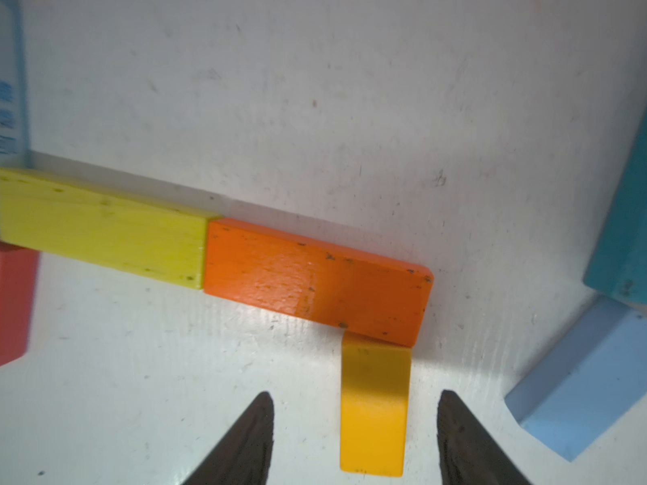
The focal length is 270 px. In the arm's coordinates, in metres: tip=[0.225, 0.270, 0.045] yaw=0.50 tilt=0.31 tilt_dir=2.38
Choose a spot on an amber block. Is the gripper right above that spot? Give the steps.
Amber block: pixel (375, 403)
Spot straight below the gripper: (353, 380)
Gap right in the image ≈ 0.009 m
Gap up in the image ≈ -0.009 m
Image right, in the arm's axes = (cos(yaw), sin(yaw)) = (cos(0.50), sin(0.50)) = (0.878, 0.479)
Image up, in the arm's axes = (-sin(yaw), cos(yaw)) = (-0.479, 0.878)
Move = gap right × image right + gap up × image up = 0.009 × (0.878, 0.479) + (-0.009) × (-0.479, 0.878) = (0.012, -0.004) m
Target = tip + move = (0.225, 0.270) + (0.012, -0.004) = (0.237, 0.266) m
Length of the move = √(0.012² + (-0.004)²) = 0.013 m
Lined up (within 0.02 m)? 0.013 < 0.02, so yes
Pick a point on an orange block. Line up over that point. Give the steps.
Orange block: pixel (315, 278)
Spot straight below the gripper: (353, 380)
Gap right in the image ≈ -0.015 m
Gap up in the image ≈ 0.039 m
Image right, in the arm's axes = (cos(yaw), sin(yaw)) = (cos(0.50), sin(0.50)) = (0.878, 0.479)
Image up, in the arm's axes = (-sin(yaw), cos(yaw)) = (-0.479, 0.878)
Move = gap right × image right + gap up × image up = -0.015 × (0.878, 0.479) + 0.039 × (-0.479, 0.878) = (-0.032, 0.027) m
Target = tip + move = (0.225, 0.270) + (-0.032, 0.027) = (0.193, 0.297) m
Length of the move = √((-0.032)² + 0.027²) = 0.042 m
Lined up already (within 0.02 m)? 0.042 ≥ 0.02, so no
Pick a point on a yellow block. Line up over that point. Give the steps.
Yellow block: pixel (101, 222)
Spot straight below the gripper: (353, 380)
Gap right in the image ≈ -0.097 m
Gap up in the image ≈ 0.059 m
Image right, in the arm's axes = (cos(yaw), sin(yaw)) = (cos(0.50), sin(0.50)) = (0.878, 0.479)
Image up, in the arm's axes = (-sin(yaw), cos(yaw)) = (-0.479, 0.878)
Move = gap right × image right + gap up × image up = -0.097 × (0.878, 0.479) + 0.059 × (-0.479, 0.878) = (-0.113, 0.005) m
Target = tip + move = (0.225, 0.270) + (-0.113, 0.005) = (0.112, 0.275) m
Length of the move = √((-0.113)² + 0.005²) = 0.113 m
Lined up already (within 0.02 m)? 0.113 ≥ 0.02, so no
